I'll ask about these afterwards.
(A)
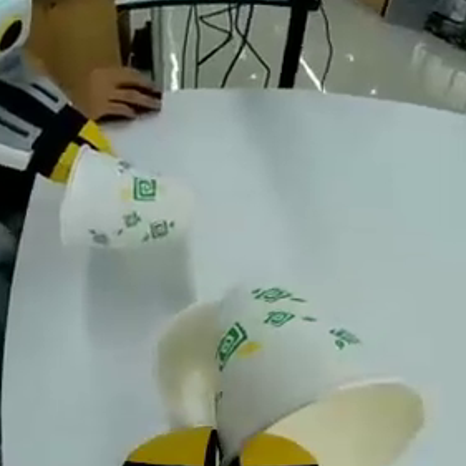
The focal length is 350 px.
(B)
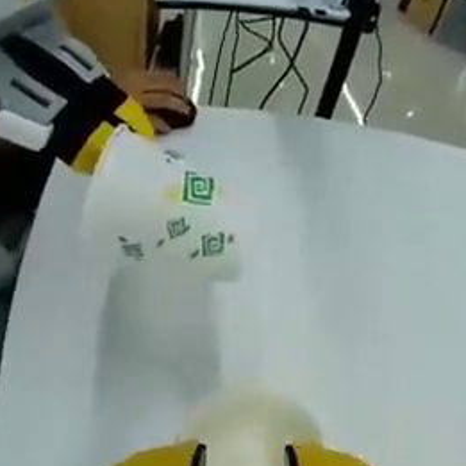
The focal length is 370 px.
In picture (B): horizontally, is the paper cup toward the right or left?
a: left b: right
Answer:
a
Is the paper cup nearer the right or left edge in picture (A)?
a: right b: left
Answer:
b
